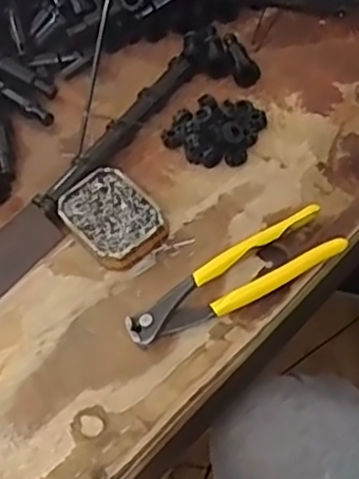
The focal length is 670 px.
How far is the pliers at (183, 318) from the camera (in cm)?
49.4
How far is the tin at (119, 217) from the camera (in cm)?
53.4
